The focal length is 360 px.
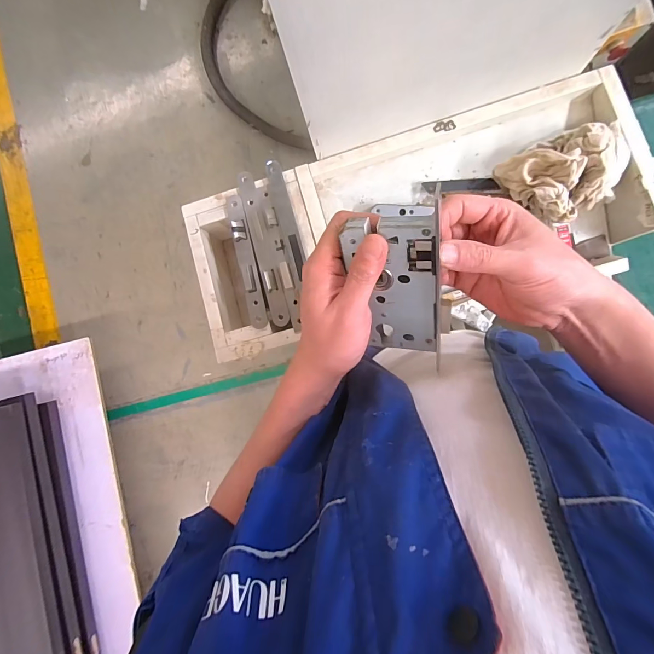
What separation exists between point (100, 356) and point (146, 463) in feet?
1.840

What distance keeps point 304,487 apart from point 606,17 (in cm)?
51.3

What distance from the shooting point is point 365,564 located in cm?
19.5

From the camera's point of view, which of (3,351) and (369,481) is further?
(3,351)

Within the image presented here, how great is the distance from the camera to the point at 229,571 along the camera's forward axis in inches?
8.83

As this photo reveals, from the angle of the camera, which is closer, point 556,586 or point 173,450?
point 556,586

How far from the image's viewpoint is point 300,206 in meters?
0.453

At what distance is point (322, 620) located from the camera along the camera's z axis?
18.5cm

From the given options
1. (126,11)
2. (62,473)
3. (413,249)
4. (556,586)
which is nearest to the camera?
(556,586)

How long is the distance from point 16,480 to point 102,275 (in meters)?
0.919

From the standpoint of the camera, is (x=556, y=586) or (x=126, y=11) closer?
(x=556, y=586)

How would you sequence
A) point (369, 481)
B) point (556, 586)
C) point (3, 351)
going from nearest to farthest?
point (556, 586)
point (369, 481)
point (3, 351)

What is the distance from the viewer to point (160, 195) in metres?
1.716

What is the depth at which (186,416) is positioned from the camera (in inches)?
70.87

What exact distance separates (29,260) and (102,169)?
621 mm

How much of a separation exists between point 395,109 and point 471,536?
409 millimetres

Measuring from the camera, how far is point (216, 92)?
5.364 ft

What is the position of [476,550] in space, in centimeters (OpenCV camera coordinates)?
(7.4, 11.0, 19.4)

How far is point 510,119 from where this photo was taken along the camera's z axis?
445 millimetres

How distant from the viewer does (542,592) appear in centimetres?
17.4

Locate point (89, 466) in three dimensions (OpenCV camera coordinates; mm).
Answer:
(-1065, 611, 1658)

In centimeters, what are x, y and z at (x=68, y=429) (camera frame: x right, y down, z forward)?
(-115.2, 44.7, 162.9)

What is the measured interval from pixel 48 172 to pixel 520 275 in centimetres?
228.7
